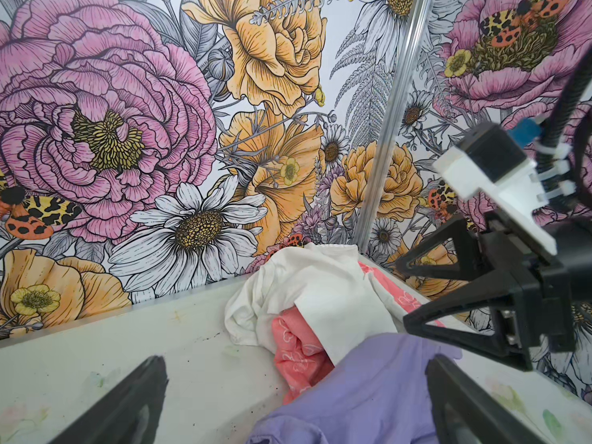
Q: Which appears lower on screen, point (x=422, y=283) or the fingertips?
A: the fingertips
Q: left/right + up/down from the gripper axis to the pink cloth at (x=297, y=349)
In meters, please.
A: 0.004 to the right and 0.283 down
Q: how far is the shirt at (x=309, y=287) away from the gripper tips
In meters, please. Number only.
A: 0.334
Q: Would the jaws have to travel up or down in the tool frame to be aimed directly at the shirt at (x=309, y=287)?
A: down
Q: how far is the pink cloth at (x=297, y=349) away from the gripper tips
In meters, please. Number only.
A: 0.371
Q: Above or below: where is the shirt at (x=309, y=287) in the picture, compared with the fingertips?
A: above
